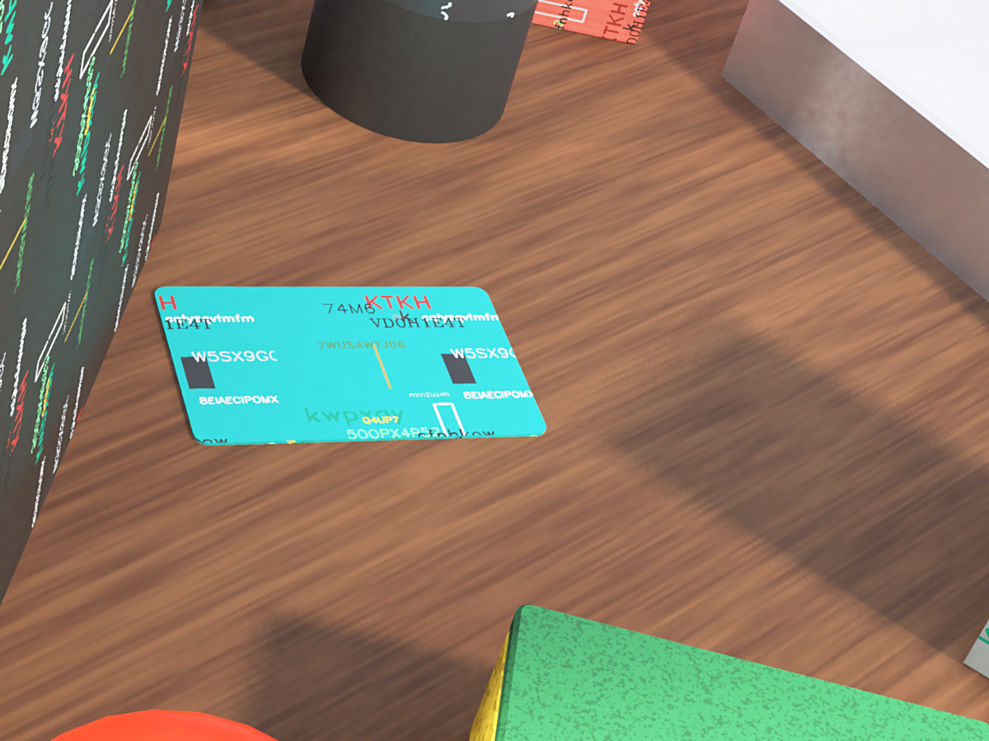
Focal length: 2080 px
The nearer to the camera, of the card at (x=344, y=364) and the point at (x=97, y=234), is the point at (x=97, y=234).
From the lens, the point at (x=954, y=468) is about 526 mm away.
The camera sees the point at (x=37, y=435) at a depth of 400 mm.
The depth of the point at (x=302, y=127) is 567 mm.
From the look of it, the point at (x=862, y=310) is 568 mm from the camera.
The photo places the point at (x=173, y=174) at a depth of 537 mm.
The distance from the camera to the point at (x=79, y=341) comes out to 424 mm.
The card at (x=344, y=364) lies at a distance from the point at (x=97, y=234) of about 101 mm.
